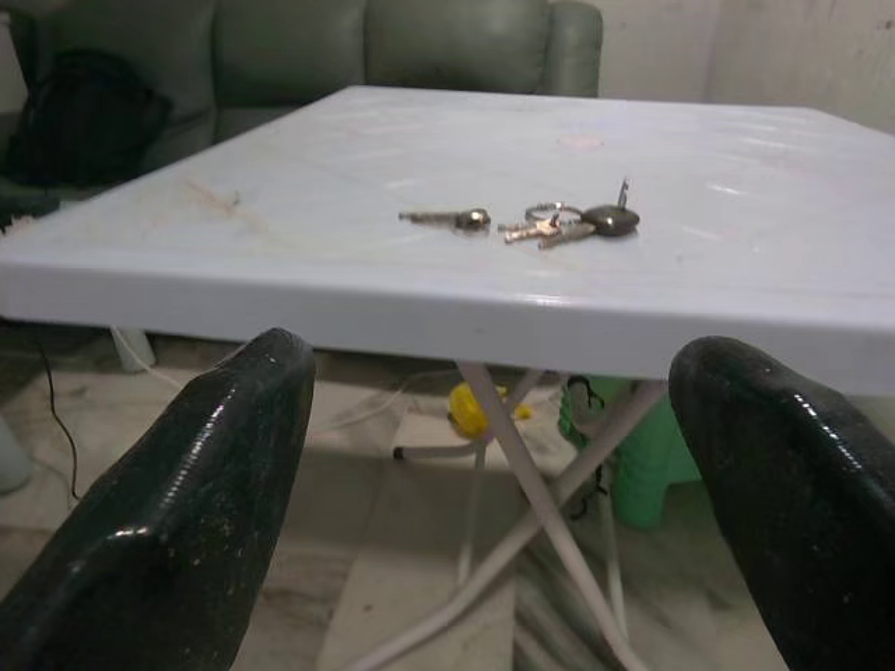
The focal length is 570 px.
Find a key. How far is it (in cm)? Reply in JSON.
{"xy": [467, 220], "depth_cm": 38.1}
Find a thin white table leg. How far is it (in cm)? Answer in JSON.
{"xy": [625, 411], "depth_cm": 55.0}
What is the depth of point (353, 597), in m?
0.938
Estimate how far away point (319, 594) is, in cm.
94.1
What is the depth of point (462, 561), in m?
0.907
